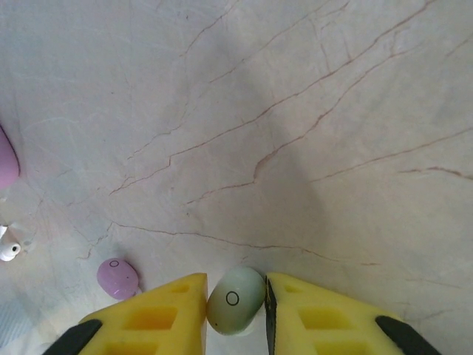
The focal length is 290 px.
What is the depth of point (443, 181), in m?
0.057
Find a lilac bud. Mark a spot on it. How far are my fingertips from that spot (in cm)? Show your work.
Where the fingertips would meet: pixel (237, 288), depth: about 9.3 cm
Lilac bud: pixel (119, 276), depth: about 13.6 cm
Ahead = object depth - fingertip depth = 13.6 - 9.3 = 4.3 cm
Right of the fingertips: about -5.5 cm
Down from the fingertips: about 1.1 cm
Distance = sqrt(ahead^2 + right^2 + down^2) = sqrt(4.3^2 + (-5.5)^2 + 1.1^2) = 7.1 cm
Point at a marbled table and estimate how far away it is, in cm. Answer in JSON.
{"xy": [310, 111], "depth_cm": 6.8}
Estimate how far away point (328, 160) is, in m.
0.069
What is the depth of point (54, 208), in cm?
18.2
